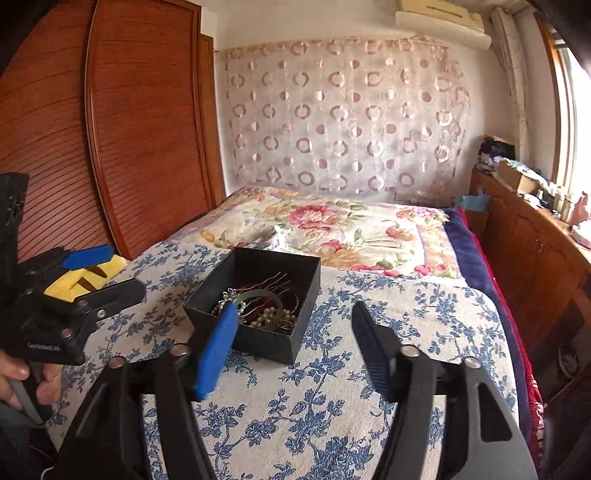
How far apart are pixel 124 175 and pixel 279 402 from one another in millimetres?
1012

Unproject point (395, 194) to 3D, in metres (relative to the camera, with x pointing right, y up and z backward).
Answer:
(0.933, 0.505, -1.914)

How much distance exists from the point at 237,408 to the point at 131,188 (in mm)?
998

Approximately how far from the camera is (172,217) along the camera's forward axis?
3.543 ft

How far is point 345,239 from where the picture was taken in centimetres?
98.2

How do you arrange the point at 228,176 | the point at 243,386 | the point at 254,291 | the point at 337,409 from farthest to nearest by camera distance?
the point at 228,176
the point at 254,291
the point at 243,386
the point at 337,409

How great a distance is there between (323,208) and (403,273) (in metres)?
0.649

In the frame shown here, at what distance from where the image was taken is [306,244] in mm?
958

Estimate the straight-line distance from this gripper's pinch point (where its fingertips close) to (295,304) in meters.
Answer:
0.158

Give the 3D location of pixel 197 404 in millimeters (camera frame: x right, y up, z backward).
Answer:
(-99, -158, -177)

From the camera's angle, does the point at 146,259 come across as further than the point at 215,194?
No

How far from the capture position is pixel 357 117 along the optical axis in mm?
1658

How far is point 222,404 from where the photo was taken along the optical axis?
7.11 inches

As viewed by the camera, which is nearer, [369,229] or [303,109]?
[369,229]

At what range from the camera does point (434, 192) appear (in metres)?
1.730

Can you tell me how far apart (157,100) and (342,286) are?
1.168 meters

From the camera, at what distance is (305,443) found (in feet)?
0.481

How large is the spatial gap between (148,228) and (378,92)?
1.932 m

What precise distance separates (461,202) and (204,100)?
1864 mm

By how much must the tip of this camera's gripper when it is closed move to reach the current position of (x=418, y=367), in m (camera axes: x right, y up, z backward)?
(0.040, -0.003, 0.070)

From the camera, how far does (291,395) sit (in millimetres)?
191

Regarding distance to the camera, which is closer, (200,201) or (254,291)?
(254,291)

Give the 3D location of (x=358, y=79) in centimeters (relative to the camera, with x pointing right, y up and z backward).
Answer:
(53.9, 142.0, -146.6)

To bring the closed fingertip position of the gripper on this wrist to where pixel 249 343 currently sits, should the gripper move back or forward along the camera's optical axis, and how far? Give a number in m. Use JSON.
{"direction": "forward", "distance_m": 0.090}

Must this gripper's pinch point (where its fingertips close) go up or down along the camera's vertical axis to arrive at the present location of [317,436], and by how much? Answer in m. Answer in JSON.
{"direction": "down", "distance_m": 0.131}

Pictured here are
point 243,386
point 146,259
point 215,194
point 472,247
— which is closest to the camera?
point 243,386

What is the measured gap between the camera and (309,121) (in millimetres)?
1793
